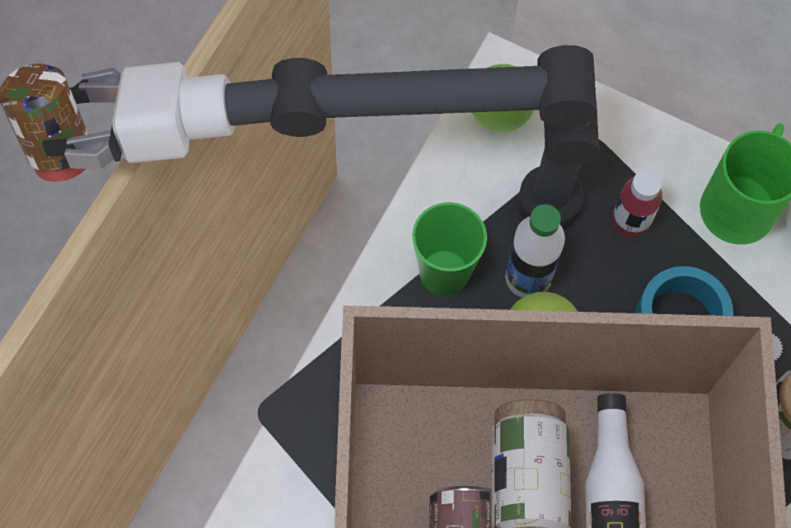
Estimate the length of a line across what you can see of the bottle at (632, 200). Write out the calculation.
True size ≈ 4.3 cm
Endpoints: (619, 195), (656, 211)
Size in pixels = sqrt((656 - 619)^2 + (211 - 195)^2) = 40 px
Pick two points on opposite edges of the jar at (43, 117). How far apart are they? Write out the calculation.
True size ≈ 12.0 cm
Endpoints: (23, 67), (69, 178)
Size in pixels = sqrt((69 - 23)^2 + (178 - 67)^2) = 120 px
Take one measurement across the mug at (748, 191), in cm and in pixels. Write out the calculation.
True size ≈ 14.3 cm
Endpoints: (723, 240), (784, 125)
Size in pixels = sqrt((784 - 723)^2 + (240 - 125)^2) = 130 px
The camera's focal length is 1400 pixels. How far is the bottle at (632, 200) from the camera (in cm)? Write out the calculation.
Distance from the camera = focal length * true size / size in pixels = 1400 * 4.3 / 40 = 150.5 cm
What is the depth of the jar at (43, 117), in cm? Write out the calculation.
Distance from the camera = focal length * true size / size in pixels = 1400 * 12.0 / 120 = 140.0 cm
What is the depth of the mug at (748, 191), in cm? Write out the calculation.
Distance from the camera = focal length * true size / size in pixels = 1400 * 14.3 / 130 = 154.0 cm
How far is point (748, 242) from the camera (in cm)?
157.6
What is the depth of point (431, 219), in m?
1.49
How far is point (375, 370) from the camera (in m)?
1.46
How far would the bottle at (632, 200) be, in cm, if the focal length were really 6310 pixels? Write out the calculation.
Distance from the camera = focal length * true size / size in pixels = 6310 * 4.3 / 40 = 678.3 cm
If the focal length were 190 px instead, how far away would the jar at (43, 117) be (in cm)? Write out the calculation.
Distance from the camera = focal length * true size / size in pixels = 190 * 12.0 / 120 = 19.0 cm
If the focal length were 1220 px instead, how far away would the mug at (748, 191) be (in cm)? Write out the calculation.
Distance from the camera = focal length * true size / size in pixels = 1220 * 14.3 / 130 = 134.2 cm
